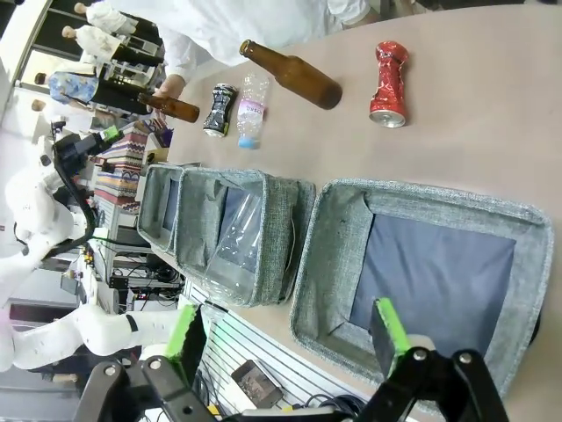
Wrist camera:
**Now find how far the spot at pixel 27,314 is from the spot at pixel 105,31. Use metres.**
~4.81 m

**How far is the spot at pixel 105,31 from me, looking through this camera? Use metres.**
~3.42 m

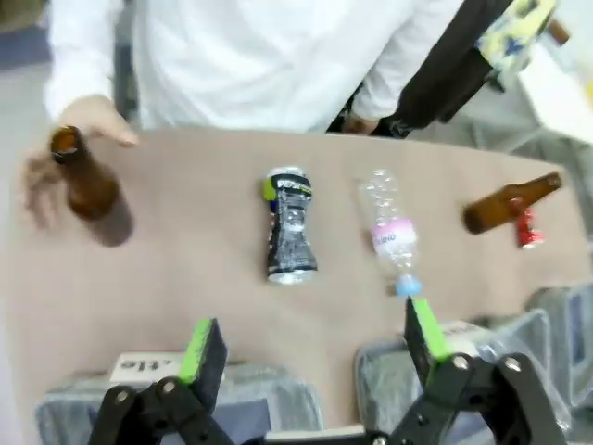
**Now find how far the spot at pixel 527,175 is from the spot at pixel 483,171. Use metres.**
~0.18 m

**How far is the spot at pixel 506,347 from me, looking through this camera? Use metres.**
~0.43 m

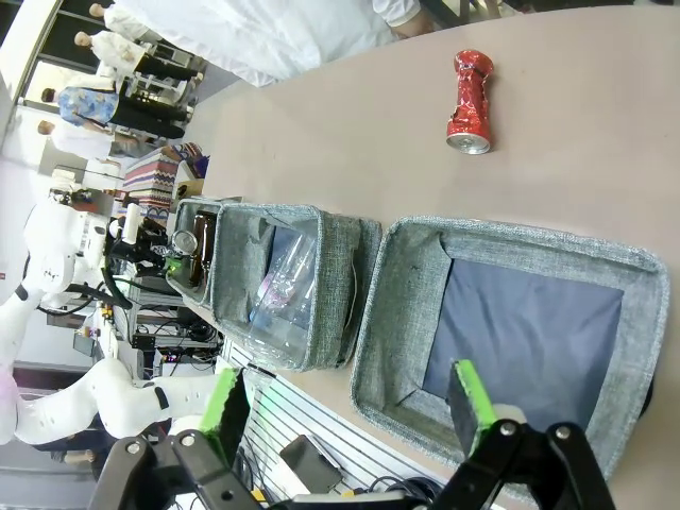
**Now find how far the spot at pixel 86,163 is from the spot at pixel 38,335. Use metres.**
~2.57 m

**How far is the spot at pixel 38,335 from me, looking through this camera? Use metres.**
~4.02 m

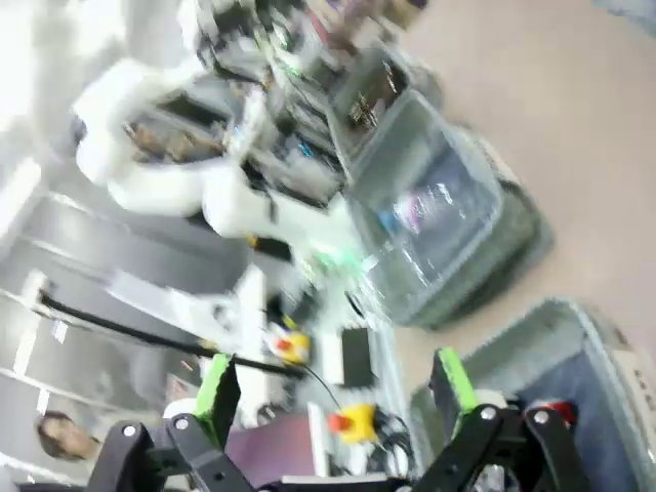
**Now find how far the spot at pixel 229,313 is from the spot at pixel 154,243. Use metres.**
~2.52 m

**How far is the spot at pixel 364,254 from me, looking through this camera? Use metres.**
~0.54 m

